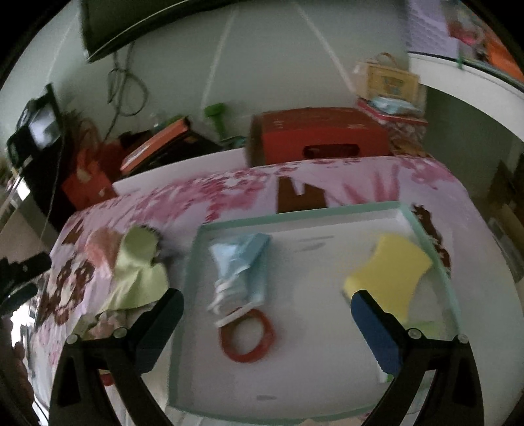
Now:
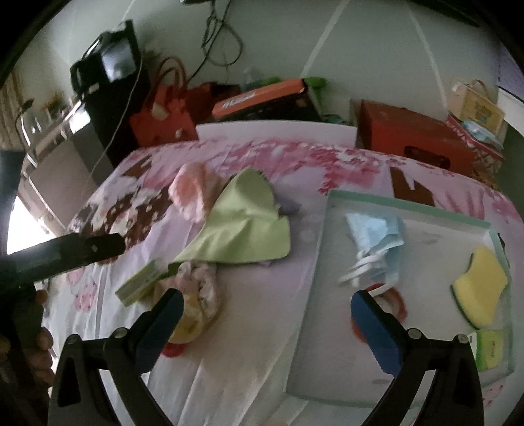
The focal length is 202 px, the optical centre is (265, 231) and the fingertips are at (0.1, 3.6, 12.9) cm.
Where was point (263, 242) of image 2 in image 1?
[150, 287]
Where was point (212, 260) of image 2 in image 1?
[119, 308]
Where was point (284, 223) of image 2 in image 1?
[159, 269]
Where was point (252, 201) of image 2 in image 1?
[134, 255]
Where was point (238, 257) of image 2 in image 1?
[137, 302]
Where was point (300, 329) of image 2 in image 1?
[170, 358]
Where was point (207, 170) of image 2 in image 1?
[110, 233]
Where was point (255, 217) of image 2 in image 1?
[142, 268]
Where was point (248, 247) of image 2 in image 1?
[142, 293]
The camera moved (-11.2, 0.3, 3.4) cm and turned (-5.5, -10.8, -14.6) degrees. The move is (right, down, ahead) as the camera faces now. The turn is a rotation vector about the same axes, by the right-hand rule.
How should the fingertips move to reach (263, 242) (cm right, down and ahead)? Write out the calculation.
In image 1: (150, 287)
Lens distortion: too large to triangulate
Depth by eye ~ 21.7 cm
Right of the camera = (x - centre x) * depth / focal length = (263 - 265) * 21.7 / 202 = -0.2 cm
Down from the camera = (y - centre y) * depth / focal length = (242 - 231) * 21.7 / 202 = 1.2 cm
From the fingertips = (right, down, depth) - fingertips = (-0.2, 1.2, 21.7) - (0.1, 3.6, 12.9) = (-0.3, -2.4, 8.8) cm
Between the fingers? no
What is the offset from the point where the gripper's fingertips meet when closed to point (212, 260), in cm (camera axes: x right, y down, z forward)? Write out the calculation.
In image 1: (119, 308)
Lens distortion: too large to triangulate
Depth by eye ~ 20.5 cm
Right of the camera ~ -5.6 cm
Down from the camera ~ 3.0 cm
From the fingertips = (right, down, depth) - fingertips = (-5.6, 3.0, 20.5) - (0.1, 3.6, 12.9) = (-5.7, -0.6, 7.6) cm
Between the fingers? no
